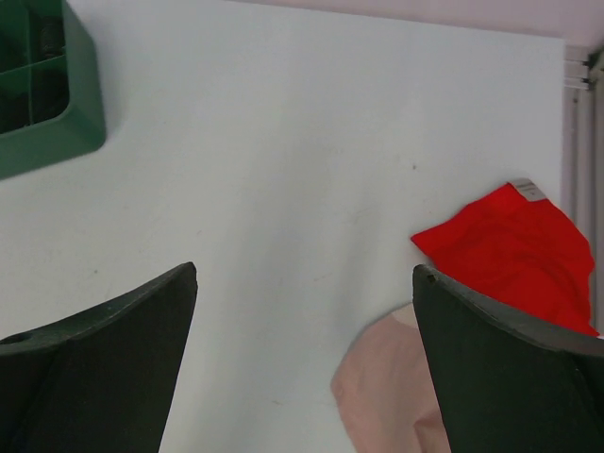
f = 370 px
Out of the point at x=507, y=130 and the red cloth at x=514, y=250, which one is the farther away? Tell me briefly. The point at x=507, y=130.
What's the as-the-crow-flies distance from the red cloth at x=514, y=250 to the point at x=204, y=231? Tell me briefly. Around 34.8 centimetres, point to point.
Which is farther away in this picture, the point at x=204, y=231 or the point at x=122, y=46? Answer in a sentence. The point at x=122, y=46 is farther.
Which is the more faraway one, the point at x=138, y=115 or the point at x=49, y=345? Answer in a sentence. The point at x=138, y=115 is the farther one.
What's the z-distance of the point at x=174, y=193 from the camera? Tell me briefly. Estimated at 48.0 centimetres.
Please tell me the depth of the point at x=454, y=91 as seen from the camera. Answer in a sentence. That's 49.7 centimetres.
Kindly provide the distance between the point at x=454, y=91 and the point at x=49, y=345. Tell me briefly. Somewhere around 53.4 centimetres.
